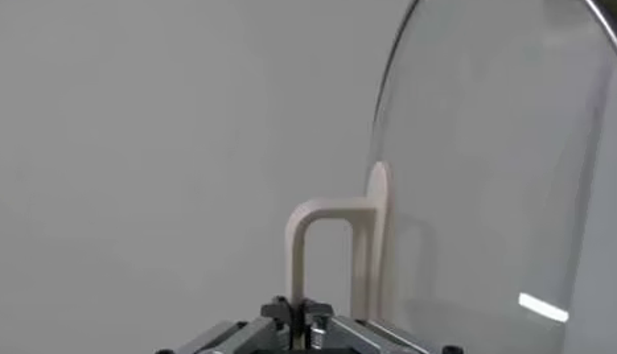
need distance point <267, 171> to point <360, 182>
[inches]

Approx. 5.0 in

how far is point <167, 12> from point <79, 284> in real life
[inches]

Approx. 17.0 in

Measure the straight-line distance from point <49, 218> to point <77, 353>. [inches]

Approx. 8.9 in

How far is point <167, 12> from me, looking through this camera? [inches]

Approx. 23.3 in

